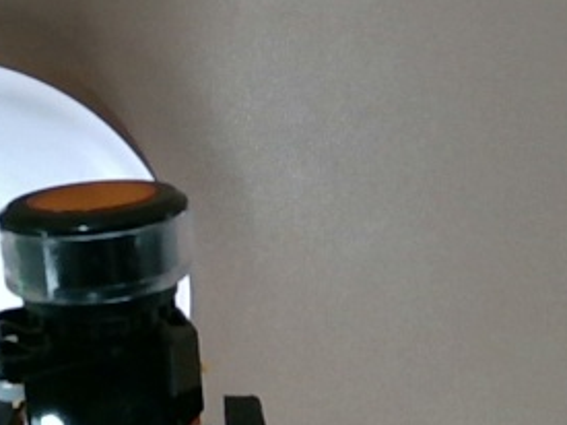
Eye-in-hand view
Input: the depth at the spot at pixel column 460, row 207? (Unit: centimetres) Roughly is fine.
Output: It's about 33 cm away.
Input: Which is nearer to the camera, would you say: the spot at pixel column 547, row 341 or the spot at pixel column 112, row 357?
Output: The spot at pixel column 112, row 357 is closer to the camera.
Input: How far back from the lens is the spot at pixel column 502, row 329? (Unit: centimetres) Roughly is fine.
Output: It's 34 cm away.
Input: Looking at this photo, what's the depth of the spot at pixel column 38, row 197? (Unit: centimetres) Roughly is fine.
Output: It's about 14 cm away.
